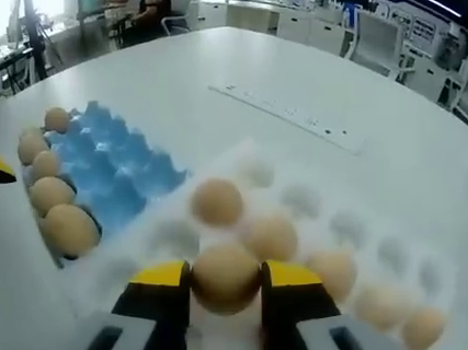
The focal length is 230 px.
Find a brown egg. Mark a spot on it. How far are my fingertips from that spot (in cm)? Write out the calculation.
Where the fingertips would meet: at (245, 249), depth ≈ 12.8 cm
Brown egg: at (216, 202), depth ≈ 17.7 cm
Ahead = object depth − fingertip depth = 17.7 − 12.8 = 4.9 cm
Right of the fingertips ≈ -1.9 cm
Down from the fingertips ≈ -1.9 cm
Distance = √(ahead² + right² + down²) = √(4.9² + (-1.9)² + (-1.9)²) = 5.6 cm
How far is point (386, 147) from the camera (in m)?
0.327
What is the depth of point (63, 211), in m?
0.145
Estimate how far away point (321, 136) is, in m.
0.335
